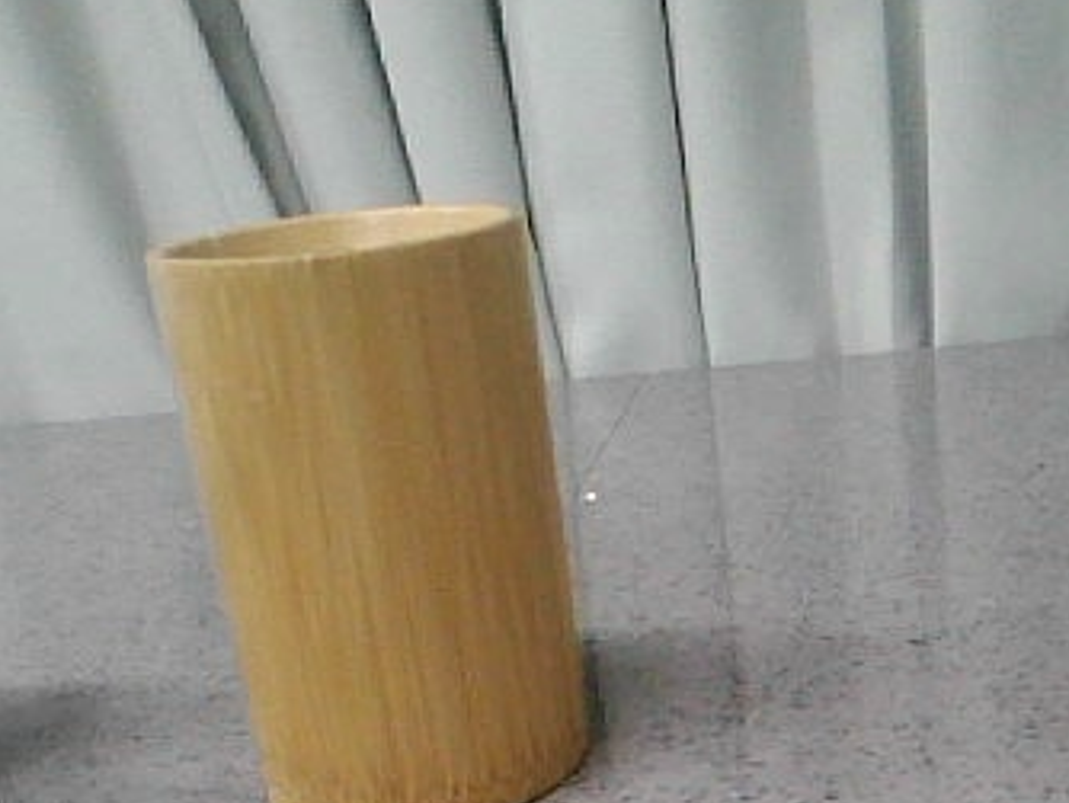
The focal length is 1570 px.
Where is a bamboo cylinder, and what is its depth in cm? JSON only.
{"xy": [356, 350], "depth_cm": 31.7}
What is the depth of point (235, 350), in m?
0.320
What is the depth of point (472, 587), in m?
0.342
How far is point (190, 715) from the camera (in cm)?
44.3
